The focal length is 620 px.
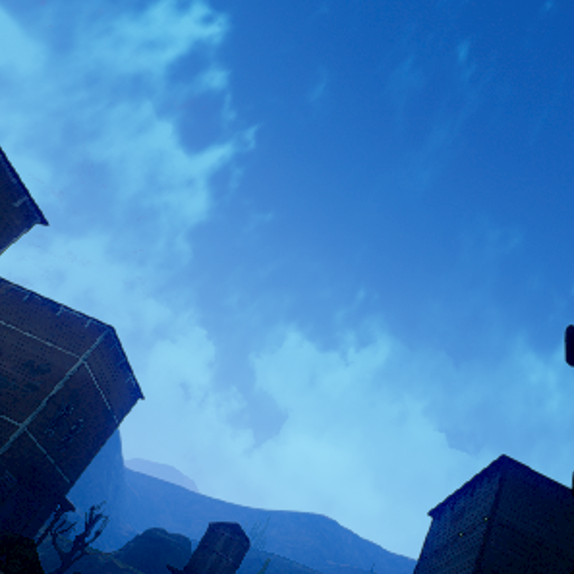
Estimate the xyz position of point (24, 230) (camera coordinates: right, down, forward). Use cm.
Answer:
(-876, -211, 2378)

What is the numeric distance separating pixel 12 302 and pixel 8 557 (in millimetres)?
25264

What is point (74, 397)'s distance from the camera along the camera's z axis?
35739 millimetres

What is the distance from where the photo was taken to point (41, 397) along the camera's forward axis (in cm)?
3385

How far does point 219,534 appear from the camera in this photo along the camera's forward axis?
35.4 metres

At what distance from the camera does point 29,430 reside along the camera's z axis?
3350cm

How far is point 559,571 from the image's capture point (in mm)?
19300

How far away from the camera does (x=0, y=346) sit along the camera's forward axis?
3565 centimetres

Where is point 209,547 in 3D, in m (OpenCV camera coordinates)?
(-3.46, 13.44, 34.99)

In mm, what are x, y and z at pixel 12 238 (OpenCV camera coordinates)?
(-9005, -1818, 23506)

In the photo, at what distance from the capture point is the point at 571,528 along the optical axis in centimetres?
2001

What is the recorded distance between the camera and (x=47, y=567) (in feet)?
174

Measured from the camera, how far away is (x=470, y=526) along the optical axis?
21.7m
